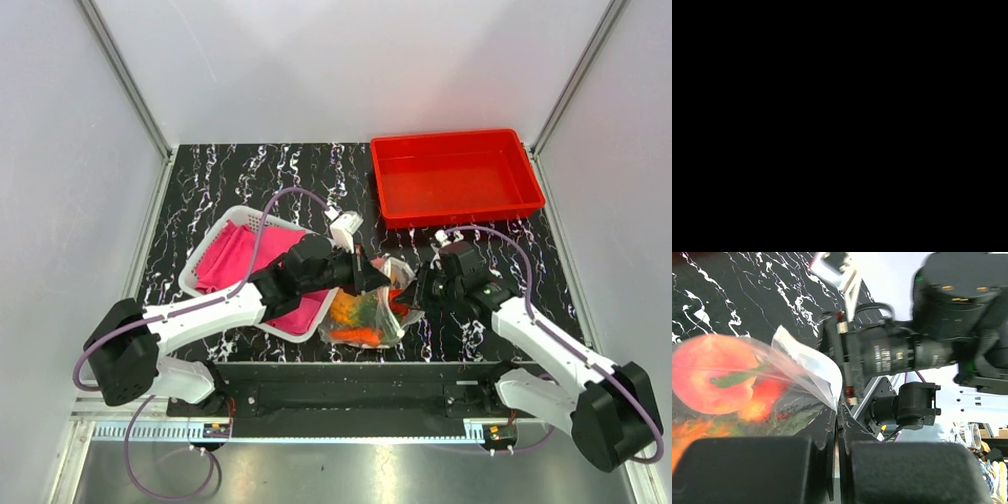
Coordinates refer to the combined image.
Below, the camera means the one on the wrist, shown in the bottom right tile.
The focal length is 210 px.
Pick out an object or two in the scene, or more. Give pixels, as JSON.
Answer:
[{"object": "peach", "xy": [714, 380]}]

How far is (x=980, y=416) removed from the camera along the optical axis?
341 millimetres

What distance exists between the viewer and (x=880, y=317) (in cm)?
59.3

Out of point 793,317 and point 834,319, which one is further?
point 793,317

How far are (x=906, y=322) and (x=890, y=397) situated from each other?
26.6 centimetres

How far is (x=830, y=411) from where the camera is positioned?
0.393 ft

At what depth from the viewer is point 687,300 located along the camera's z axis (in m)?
0.27

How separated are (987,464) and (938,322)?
11.351ft

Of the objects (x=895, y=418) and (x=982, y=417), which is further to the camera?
(x=895, y=418)

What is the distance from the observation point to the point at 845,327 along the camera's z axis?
18.3cm

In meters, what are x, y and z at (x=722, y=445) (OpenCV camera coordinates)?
(-0.020, 0.011, 0.035)

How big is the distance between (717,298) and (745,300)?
0.130 feet

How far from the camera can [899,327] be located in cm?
20.6

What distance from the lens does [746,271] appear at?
1.085ft

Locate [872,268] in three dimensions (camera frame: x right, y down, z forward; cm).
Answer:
(9.1, -31.5, 57.7)

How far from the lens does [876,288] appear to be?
1.961ft

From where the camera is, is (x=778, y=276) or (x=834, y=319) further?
(x=778, y=276)

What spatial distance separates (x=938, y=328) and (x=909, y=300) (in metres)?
0.48
